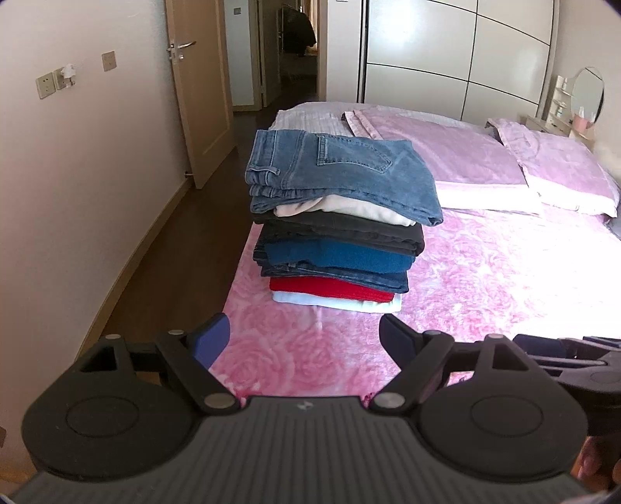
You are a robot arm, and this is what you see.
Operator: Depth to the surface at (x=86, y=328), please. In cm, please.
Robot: 100.7
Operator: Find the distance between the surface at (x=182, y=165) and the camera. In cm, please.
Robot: 178.8
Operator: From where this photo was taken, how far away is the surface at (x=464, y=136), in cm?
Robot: 96.6
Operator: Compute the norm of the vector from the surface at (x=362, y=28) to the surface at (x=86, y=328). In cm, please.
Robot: 255.2
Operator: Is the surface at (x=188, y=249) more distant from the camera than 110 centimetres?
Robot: Yes.
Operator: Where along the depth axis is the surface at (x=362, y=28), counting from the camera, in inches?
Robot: 66.4
